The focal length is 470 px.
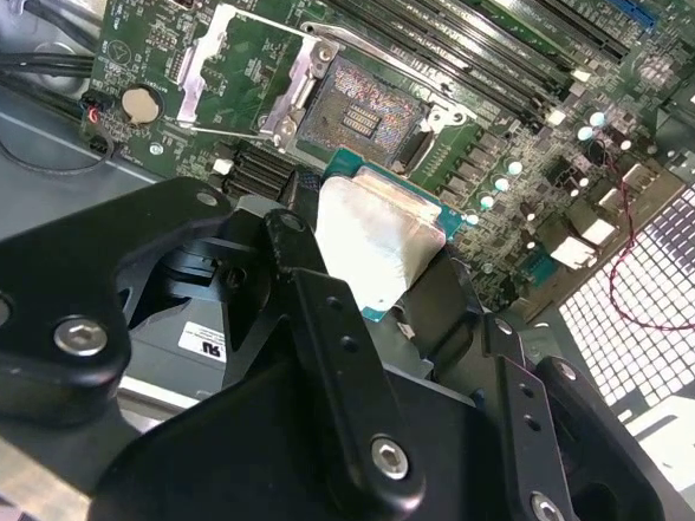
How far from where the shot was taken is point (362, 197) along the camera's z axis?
136 millimetres

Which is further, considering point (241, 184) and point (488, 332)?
point (241, 184)

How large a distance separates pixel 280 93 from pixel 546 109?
0.469 ft

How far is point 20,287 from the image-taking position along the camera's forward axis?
61 millimetres

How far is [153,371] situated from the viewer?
0.19 m

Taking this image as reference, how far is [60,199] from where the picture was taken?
0.777 feet

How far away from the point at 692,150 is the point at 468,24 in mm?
141

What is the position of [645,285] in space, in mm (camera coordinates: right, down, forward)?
(158, 13, 248)

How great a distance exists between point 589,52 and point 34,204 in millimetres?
290

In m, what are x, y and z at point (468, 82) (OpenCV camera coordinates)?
(0.065, -0.096, 0.252)

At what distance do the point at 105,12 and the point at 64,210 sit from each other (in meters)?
0.10

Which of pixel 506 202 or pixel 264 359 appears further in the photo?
pixel 506 202

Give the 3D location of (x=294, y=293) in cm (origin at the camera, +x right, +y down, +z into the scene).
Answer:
(-1.0, 0.6, 8.5)

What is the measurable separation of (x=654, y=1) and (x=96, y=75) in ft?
0.90

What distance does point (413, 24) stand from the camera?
0.23m

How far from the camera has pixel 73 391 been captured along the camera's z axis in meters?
0.06

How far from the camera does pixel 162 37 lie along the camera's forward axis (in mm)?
241

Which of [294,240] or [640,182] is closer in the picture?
[294,240]

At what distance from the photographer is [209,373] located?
20.7 centimetres

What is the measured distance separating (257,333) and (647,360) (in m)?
0.22

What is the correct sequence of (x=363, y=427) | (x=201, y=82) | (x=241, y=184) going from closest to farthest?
(x=363, y=427) < (x=201, y=82) < (x=241, y=184)

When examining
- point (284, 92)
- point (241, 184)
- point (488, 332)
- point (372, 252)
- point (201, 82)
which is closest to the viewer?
point (488, 332)

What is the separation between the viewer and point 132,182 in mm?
276
